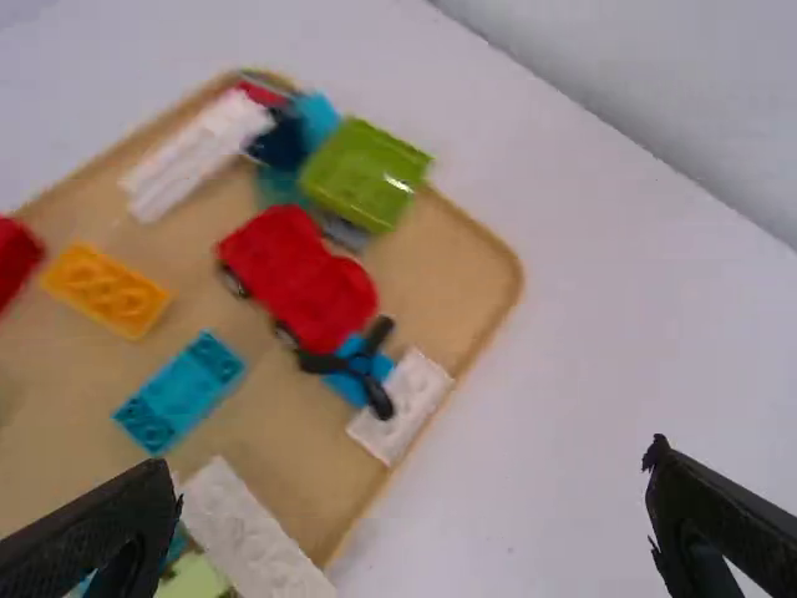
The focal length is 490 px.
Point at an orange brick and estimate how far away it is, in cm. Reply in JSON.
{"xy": [106, 290], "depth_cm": 26.5}
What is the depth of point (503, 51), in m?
0.466
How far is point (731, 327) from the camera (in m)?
0.371
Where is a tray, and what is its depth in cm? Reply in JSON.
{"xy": [436, 256], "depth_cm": 33.8}
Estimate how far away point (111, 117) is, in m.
0.336
